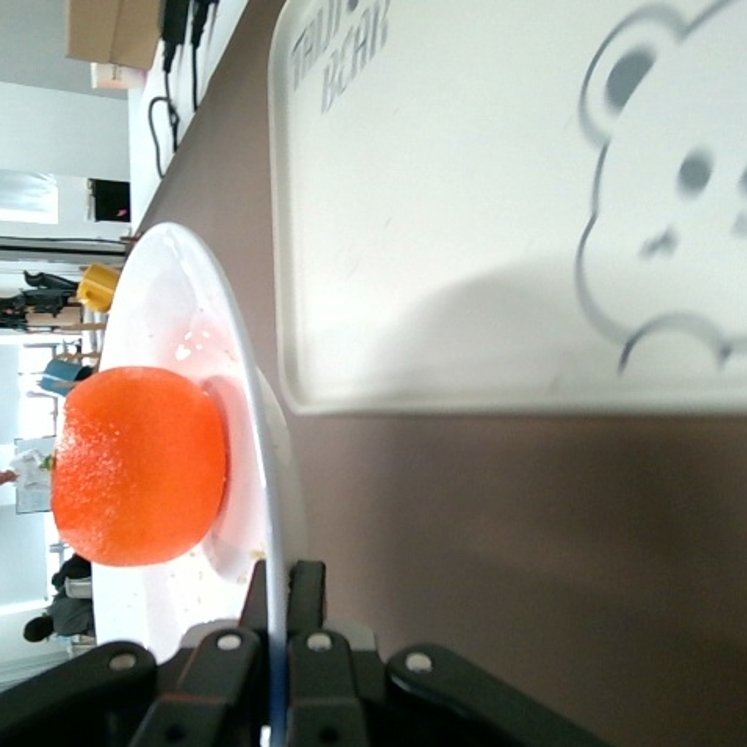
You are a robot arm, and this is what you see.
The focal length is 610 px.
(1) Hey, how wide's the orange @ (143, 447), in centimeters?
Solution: 5.6 cm.
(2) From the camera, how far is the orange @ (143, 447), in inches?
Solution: 7.6 in.
